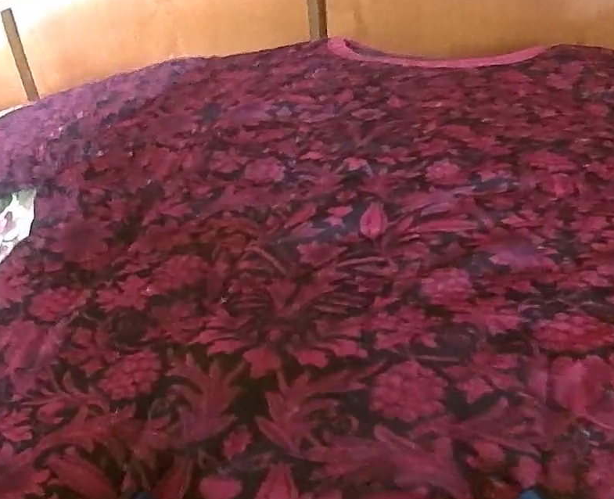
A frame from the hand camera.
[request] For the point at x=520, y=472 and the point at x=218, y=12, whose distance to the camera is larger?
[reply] the point at x=218, y=12
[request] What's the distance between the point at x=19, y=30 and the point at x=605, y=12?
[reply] 629 millimeters
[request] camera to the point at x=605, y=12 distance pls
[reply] 323 millimeters
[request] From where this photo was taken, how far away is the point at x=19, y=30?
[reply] 482 millimeters
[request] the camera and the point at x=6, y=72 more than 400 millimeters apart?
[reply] yes
